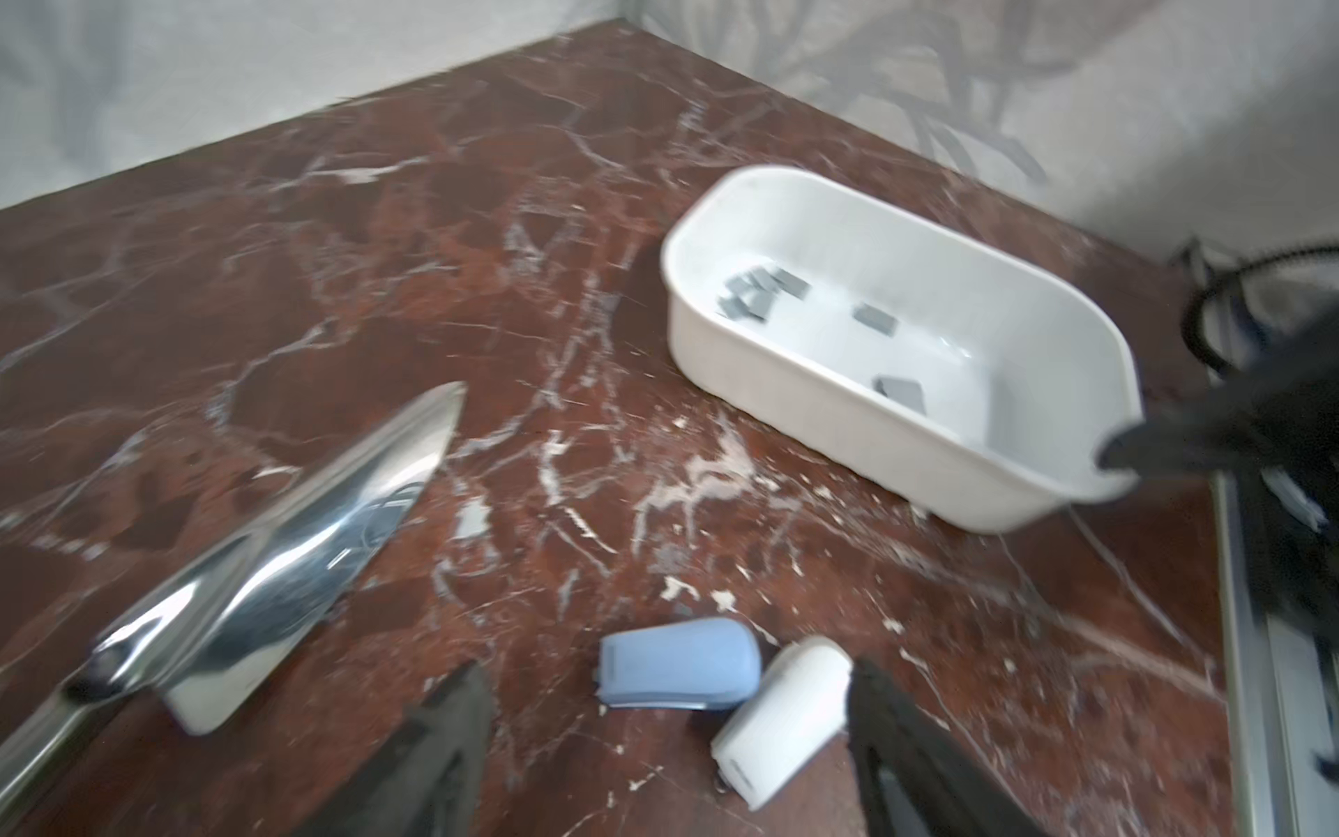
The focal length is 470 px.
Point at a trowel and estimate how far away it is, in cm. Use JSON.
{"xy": [303, 529], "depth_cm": 19.6}
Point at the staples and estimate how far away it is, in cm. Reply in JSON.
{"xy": [753, 293], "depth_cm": 33.4}
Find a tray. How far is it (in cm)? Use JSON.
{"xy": [891, 427], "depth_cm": 22.0}
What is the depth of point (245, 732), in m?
0.172
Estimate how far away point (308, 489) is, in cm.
20.5
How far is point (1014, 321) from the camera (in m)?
0.304
